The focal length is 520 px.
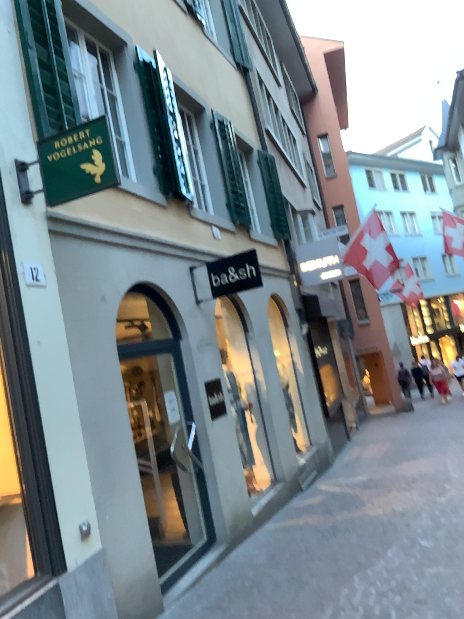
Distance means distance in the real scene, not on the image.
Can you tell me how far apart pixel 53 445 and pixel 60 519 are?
444 millimetres

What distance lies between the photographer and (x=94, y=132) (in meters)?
3.39

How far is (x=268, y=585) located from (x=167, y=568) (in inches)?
36.6

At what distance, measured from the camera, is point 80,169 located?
132 inches

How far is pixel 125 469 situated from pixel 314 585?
1629 mm

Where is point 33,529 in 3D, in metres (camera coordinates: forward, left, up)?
(3.05, 1.15, -1.33)

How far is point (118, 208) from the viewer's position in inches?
187

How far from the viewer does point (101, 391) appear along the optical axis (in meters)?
3.84

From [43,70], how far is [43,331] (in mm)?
2069

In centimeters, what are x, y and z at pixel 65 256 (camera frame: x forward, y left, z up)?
(378, 120, 34)

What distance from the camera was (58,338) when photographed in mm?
3480

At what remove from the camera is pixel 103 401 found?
12.6ft

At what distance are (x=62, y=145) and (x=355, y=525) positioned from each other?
4.17 m

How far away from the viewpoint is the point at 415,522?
473cm

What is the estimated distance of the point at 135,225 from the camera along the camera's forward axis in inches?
186

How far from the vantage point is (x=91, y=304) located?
3979 millimetres

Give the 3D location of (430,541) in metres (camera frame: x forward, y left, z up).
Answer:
(4.26, -1.63, -1.95)
